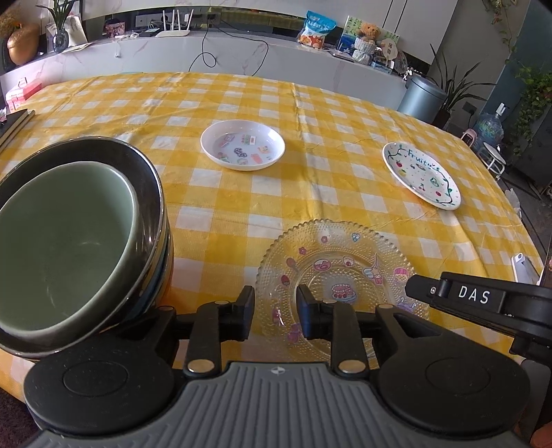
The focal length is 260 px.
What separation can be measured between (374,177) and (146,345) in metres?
0.317

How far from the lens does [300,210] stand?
247 millimetres

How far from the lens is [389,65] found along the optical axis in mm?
1326

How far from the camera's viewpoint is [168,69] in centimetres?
119.0

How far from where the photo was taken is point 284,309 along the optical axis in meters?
0.176

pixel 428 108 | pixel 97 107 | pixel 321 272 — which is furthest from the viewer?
pixel 428 108

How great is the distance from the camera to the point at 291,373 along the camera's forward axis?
0.057 meters

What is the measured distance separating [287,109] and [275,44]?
114.2 cm

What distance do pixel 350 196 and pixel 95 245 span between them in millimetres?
248

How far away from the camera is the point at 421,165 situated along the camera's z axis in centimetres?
36.2

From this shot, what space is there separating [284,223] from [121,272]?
16.9cm

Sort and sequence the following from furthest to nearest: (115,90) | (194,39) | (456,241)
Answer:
(194,39) > (115,90) > (456,241)

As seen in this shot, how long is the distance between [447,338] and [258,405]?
0.199ft

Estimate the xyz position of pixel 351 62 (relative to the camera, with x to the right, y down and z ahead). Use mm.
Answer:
(444, -1003, 1254)

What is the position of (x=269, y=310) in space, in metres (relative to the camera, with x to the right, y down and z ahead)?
(-0.005, 0.056, 0.174)

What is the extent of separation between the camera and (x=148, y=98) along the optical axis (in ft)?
1.123

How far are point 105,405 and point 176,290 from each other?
141mm

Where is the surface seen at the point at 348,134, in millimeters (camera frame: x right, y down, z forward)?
(112, -150, 373)

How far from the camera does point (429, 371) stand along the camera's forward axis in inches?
1.99

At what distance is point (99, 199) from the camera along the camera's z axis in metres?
0.120

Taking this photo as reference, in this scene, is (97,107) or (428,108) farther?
(428,108)

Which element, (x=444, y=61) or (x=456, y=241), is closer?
(x=456, y=241)

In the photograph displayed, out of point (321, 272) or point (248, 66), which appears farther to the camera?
point (248, 66)
